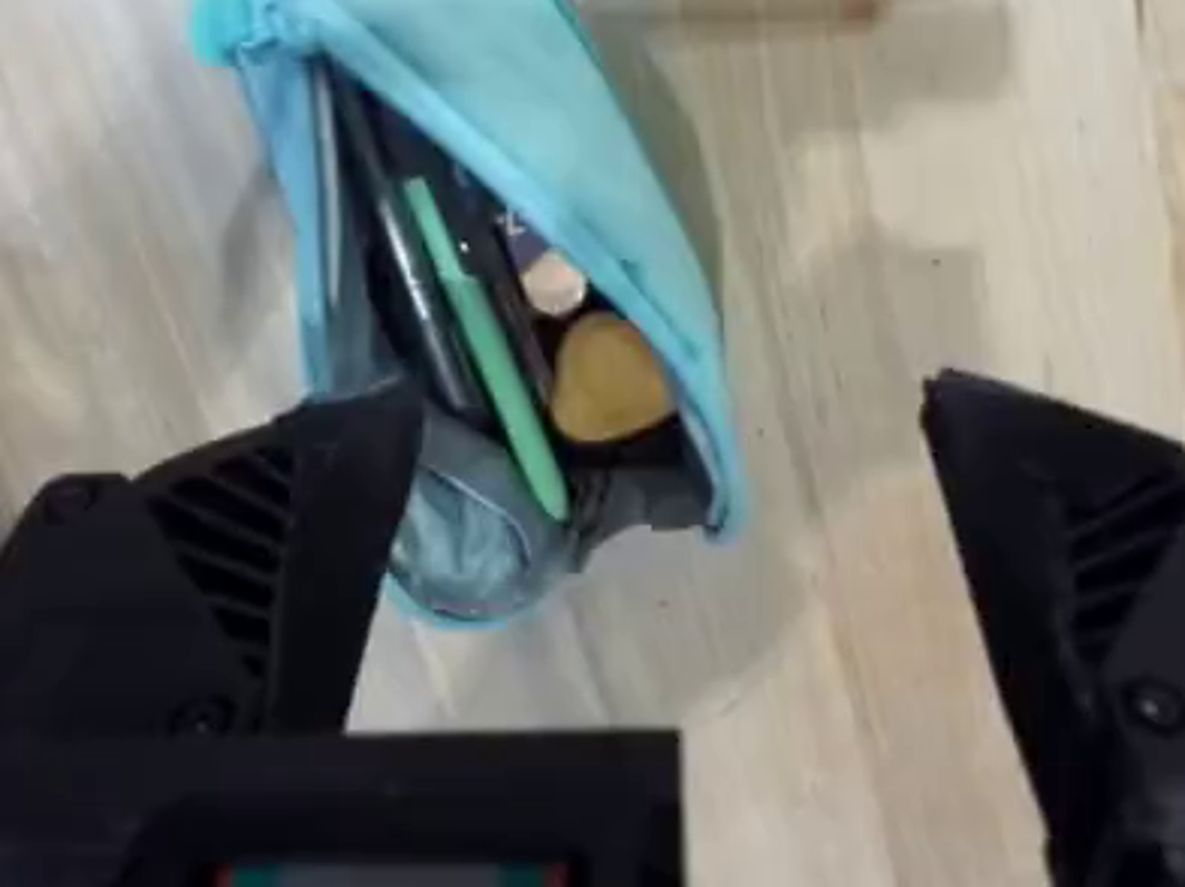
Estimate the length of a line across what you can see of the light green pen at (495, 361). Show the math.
True span ~ 11.1 cm
Edge pixels: (419, 179), (562, 521)
Span in pixels = sqrt((562 - 419)**2 + (521 - 179)**2) = 371 px
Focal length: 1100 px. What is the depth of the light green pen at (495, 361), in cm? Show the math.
Depth = focal length * true span / span in pixels = 1100 * 11.1 / 371 = 32.9 cm
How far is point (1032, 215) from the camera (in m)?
0.35
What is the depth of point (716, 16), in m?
0.33
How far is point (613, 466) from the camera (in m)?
0.35
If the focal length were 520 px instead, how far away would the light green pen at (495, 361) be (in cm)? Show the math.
Depth = focal length * true span / span in pixels = 520 * 11.1 / 371 = 15.6 cm
